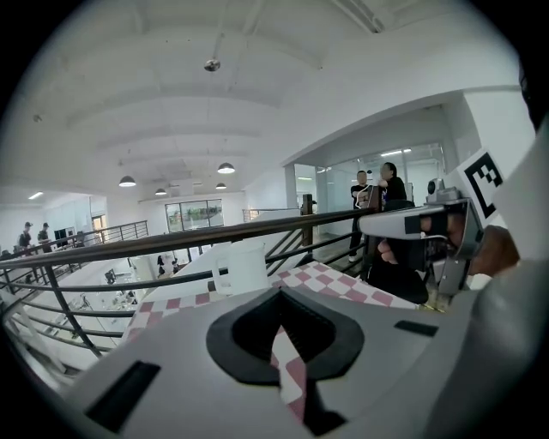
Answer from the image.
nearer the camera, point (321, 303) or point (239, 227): point (321, 303)
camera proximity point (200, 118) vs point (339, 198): point (200, 118)
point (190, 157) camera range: 398.5 centimetres
